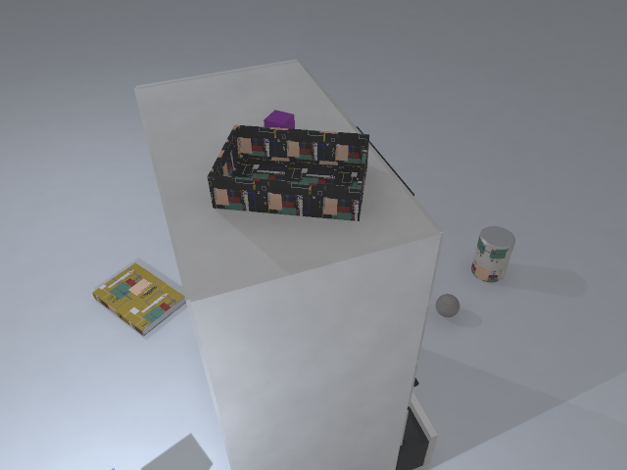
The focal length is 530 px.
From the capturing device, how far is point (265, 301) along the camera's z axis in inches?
18.06

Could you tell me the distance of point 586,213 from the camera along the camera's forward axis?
1355 mm

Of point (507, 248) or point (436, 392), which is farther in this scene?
point (507, 248)

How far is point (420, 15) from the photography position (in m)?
2.425

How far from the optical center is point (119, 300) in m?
1.137

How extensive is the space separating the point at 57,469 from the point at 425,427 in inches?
24.11

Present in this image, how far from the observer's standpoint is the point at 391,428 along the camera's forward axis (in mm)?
709

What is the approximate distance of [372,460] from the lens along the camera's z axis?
0.755m

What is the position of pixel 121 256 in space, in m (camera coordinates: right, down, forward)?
(-0.458, 0.050, 1.266)

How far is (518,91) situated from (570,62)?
35.4cm

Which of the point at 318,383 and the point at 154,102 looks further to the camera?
the point at 154,102

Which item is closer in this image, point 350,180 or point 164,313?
point 350,180

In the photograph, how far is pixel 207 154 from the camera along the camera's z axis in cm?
59.1

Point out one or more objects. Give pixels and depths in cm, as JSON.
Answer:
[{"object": "can", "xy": [493, 254], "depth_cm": 112.2}, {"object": "tray", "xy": [291, 164], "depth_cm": 56.7}, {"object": "ball", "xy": [447, 305], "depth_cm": 108.0}, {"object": "book", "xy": [139, 299], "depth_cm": 113.8}]

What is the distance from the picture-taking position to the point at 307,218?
0.505 metres

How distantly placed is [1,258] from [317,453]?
0.978m

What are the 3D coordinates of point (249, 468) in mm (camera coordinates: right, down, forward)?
(-78, 283, 641)

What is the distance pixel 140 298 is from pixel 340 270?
0.787m
